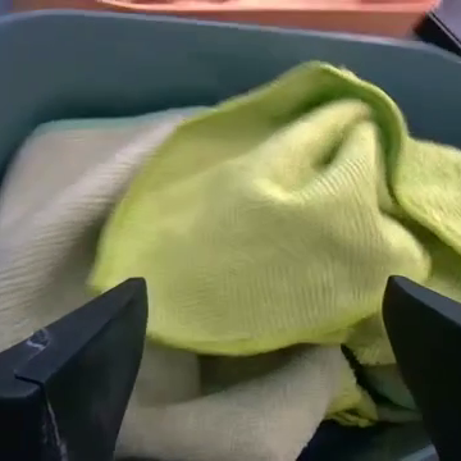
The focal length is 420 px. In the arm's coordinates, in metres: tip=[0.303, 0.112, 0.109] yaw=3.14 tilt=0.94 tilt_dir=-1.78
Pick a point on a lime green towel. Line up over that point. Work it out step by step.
Lime green towel: pixel (264, 205)
Going straight down, the gripper lands at: (256, 324)
Gap right in the image ≈ -0.004 m
Gap up in the image ≈ 0.029 m
Image right, in the arm's axes = (cos(yaw), sin(yaw)) = (cos(3.14), sin(3.14)) = (-1.000, 0.002)
Image up, in the arm's axes = (-sin(yaw), cos(yaw)) = (-0.002, -1.000)
Move = gap right * image right + gap up * image up = -0.004 * (-1.000, 0.002) + 0.029 * (-0.002, -1.000) = (0.004, -0.029) m
Target = tip + move = (0.303, 0.112) + (0.004, -0.029) = (0.307, 0.083) m
Length of the move = sqrt(0.004^2 + (-0.029)^2) = 0.029 m
Already lined up (within 0.02 m)? 0.029 >= 0.02, so no
